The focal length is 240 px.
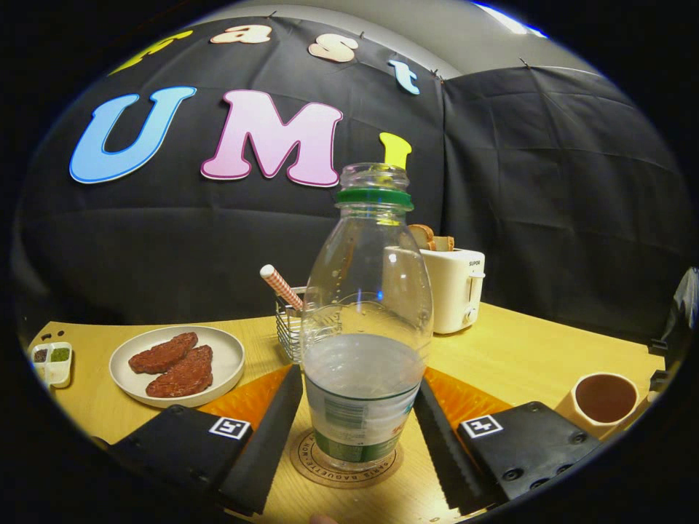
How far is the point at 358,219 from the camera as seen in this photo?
3.95 inches

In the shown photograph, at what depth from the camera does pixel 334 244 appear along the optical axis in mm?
102

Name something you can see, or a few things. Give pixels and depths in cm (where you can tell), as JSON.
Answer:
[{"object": "clear bottle", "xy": [367, 320]}, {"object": "red-and-white striped straw", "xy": [281, 287], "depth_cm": 22.3}, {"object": "white toaster", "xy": [454, 289], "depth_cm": 37.1}, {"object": "yellow wooden table", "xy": [520, 357], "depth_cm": 28.6}]

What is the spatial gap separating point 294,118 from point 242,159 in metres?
0.192

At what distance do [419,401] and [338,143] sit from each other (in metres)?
0.670

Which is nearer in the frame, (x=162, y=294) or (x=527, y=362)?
(x=527, y=362)

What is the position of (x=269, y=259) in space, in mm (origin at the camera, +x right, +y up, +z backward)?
(-176, 8, -505)

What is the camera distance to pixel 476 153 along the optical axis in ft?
2.829

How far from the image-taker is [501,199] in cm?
80.8

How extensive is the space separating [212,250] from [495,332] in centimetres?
60.0

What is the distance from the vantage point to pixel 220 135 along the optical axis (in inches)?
15.39

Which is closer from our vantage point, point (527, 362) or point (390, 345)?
point (390, 345)

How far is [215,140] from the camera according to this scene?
1.270 feet

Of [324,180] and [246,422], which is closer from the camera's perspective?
[246,422]

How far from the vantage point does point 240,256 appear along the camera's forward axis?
0.463m

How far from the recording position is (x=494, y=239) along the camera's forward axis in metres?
0.840

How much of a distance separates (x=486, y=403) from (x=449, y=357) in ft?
0.857

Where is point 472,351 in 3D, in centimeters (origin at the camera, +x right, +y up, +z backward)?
(19.8, -16.6, -32.5)
